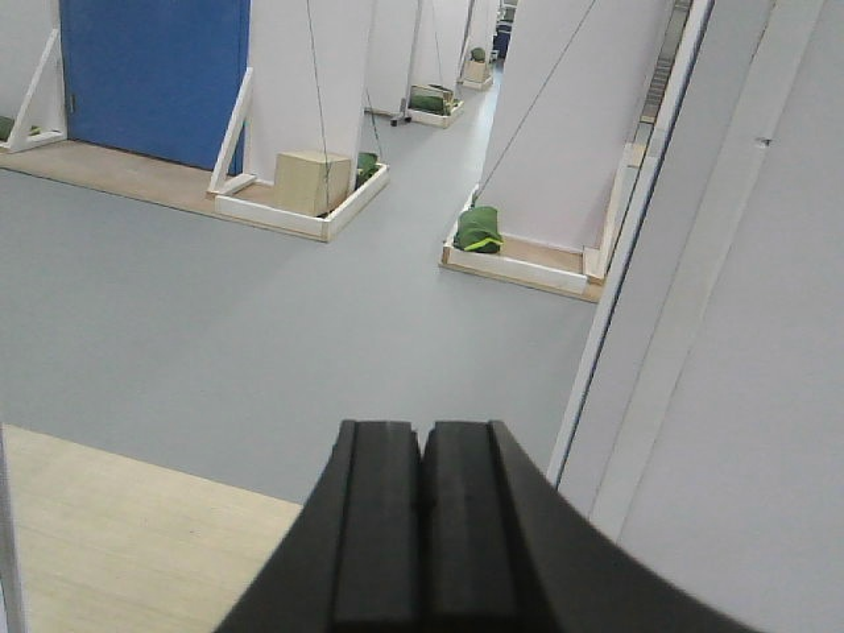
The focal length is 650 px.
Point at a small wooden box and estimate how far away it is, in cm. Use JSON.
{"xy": [300, 170], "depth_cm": 280.5}
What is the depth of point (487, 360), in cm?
214.2
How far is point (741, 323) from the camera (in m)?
0.486
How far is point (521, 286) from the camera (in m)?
2.705
